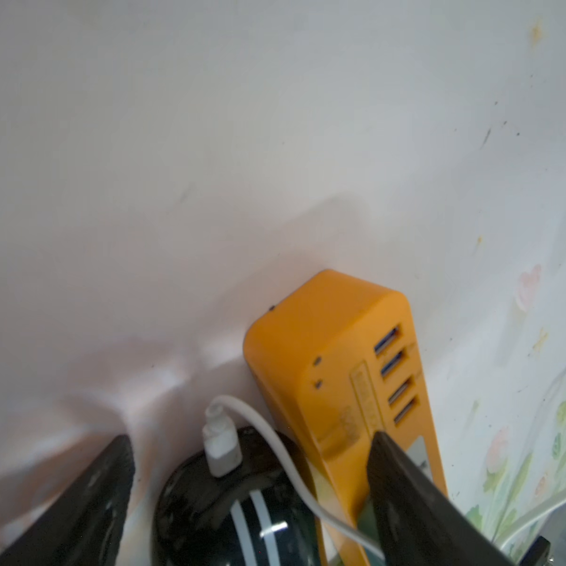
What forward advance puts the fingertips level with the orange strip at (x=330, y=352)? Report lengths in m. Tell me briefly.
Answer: 0.012 m or so.
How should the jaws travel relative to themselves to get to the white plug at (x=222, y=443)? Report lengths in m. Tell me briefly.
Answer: 0.010 m left, 0.000 m up and 0.003 m forward, gripper frame.
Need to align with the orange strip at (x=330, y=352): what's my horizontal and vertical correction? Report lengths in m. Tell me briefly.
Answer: Slide 0.023 m right and 0.026 m up.
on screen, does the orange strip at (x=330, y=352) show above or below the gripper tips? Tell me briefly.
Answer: In the picture, the orange strip at (x=330, y=352) is above the gripper tips.
